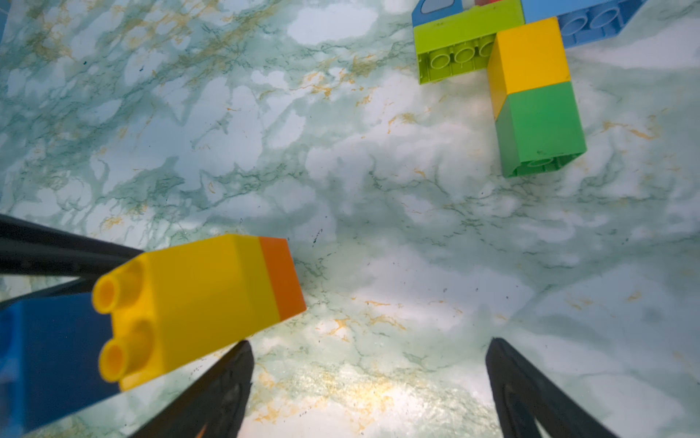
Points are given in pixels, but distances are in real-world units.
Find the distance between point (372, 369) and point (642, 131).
22.1 cm
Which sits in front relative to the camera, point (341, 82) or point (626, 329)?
point (626, 329)
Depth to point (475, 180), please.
16.9 cm
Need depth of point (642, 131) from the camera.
14.9 cm
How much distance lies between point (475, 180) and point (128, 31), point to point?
42.7 cm
